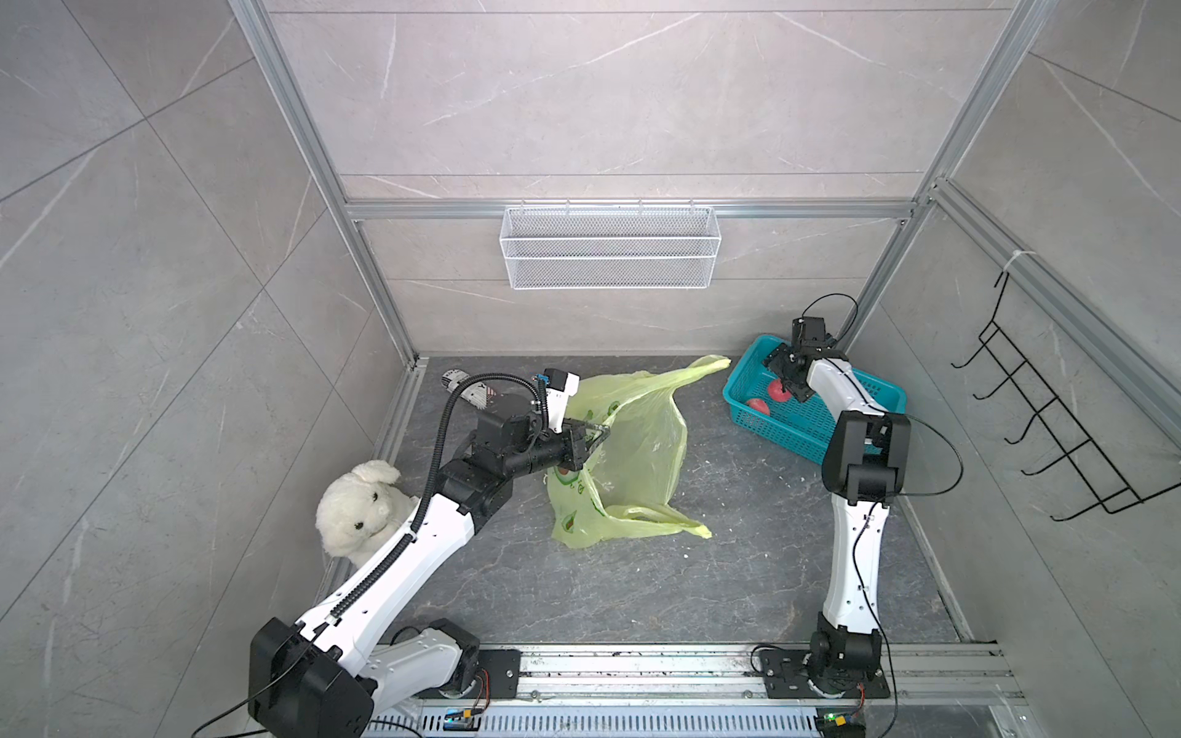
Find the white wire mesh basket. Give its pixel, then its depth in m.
(542, 252), 0.901 m
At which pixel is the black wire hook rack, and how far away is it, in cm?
(1113, 493), 58.8 cm
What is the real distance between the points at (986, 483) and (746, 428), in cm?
44.1
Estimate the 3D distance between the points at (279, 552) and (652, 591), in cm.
64.8
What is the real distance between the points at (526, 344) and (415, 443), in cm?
39.3
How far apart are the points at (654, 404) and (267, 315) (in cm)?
68.4
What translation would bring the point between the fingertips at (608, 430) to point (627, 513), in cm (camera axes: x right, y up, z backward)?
3.1, -13.7, -0.6
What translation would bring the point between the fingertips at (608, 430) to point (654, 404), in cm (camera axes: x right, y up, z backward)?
9.0, 3.7, -12.7
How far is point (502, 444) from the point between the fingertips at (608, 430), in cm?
21.0
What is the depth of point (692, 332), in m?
1.215
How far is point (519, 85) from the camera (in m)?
0.771
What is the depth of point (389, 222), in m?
0.977
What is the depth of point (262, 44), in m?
0.711
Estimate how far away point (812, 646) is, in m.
0.696
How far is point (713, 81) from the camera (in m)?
0.766
